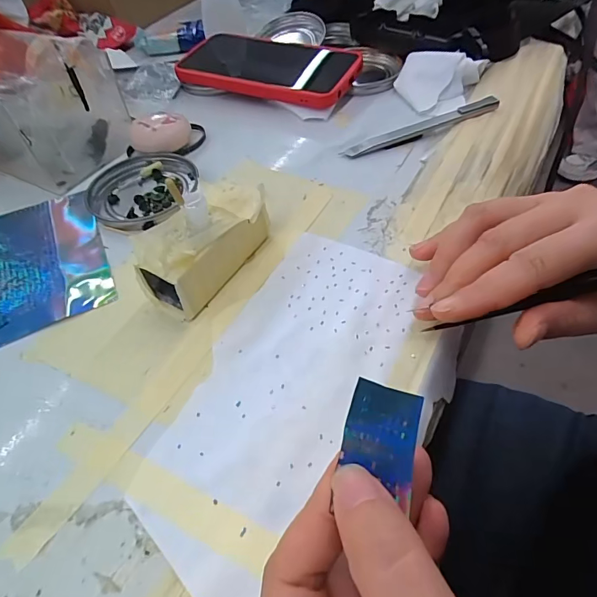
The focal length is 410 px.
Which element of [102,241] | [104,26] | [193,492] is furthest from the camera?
[104,26]

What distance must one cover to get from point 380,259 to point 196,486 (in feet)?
0.507

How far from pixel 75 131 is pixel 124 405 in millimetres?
226

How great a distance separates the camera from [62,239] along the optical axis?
0.914ft

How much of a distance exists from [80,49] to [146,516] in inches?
13.18

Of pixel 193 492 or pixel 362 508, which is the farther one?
pixel 193 492

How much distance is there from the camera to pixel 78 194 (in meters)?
0.312

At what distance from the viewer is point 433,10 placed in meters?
0.402

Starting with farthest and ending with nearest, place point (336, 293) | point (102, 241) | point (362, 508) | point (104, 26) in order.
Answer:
1. point (104, 26)
2. point (102, 241)
3. point (336, 293)
4. point (362, 508)

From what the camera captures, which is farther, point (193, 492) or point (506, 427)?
point (506, 427)

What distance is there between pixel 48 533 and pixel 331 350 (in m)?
0.142

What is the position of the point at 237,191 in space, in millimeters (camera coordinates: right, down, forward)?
(-36, -63, 245)

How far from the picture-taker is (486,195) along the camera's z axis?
27.3 cm

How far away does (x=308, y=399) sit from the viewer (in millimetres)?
193

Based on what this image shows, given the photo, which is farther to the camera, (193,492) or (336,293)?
(336,293)

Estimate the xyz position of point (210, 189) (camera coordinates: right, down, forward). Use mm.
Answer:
(-52, -65, 247)

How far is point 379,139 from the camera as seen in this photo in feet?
1.042

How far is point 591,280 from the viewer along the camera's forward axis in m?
0.178

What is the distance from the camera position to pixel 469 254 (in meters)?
0.196

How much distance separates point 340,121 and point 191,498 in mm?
303

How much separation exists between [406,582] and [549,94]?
0.404 metres

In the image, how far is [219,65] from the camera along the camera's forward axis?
1.520 feet

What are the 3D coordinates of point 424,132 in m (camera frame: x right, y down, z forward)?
(0.097, -0.128, 0.320)
